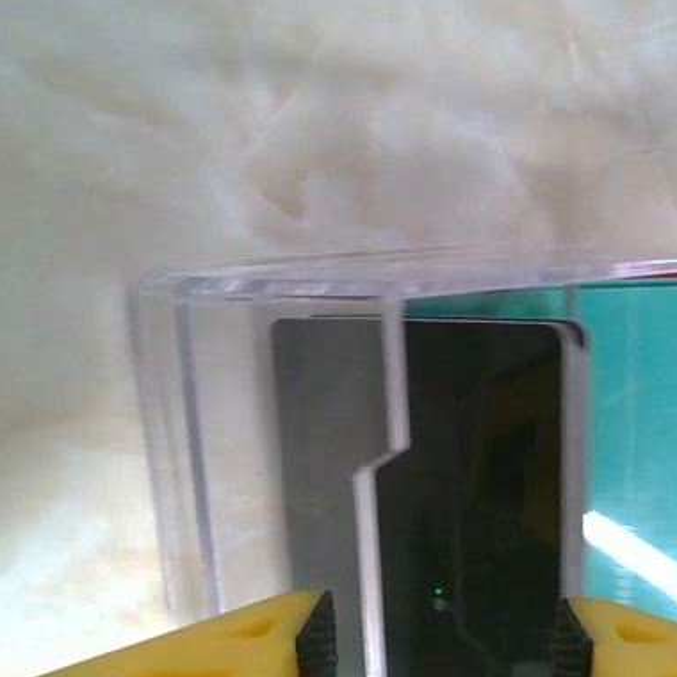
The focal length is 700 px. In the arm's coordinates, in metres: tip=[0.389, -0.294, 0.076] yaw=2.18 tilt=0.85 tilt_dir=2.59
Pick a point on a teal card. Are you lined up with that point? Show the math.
Teal card: pixel (649, 437)
Spot straight below the gripper: (228, 520)
Offset right in the picture: about 0.057 m
Offset up in the picture: about 0.016 m
Picture right, in the arm's axes = (cos(yaw), sin(yaw)) = (cos(2.18), sin(2.18)) = (-0.572, 0.820)
Picture up, in the arm's axes = (-sin(yaw), cos(yaw)) = (-0.820, -0.572)
Move = offset right * picture right + offset up * picture up = 0.057 * (-0.572, 0.820) + 0.016 * (-0.820, -0.572) = (-0.046, 0.038) m
Target = tip + move = (0.389, -0.294) + (-0.046, 0.038) = (0.343, -0.256) m
Distance to move = sqrt((-0.046)^2 + 0.038^2) = 0.060 m
Lined up (within 0.02 m)? 0.060 >= 0.02, so no
